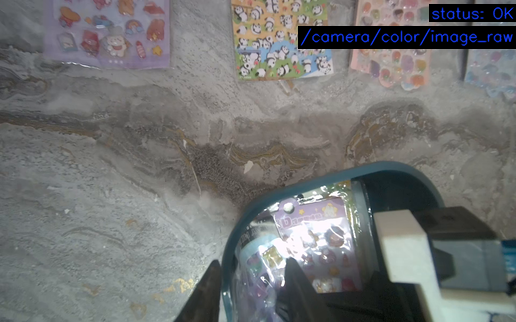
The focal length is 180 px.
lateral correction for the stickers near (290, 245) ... right
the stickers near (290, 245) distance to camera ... 15.5 centimetres
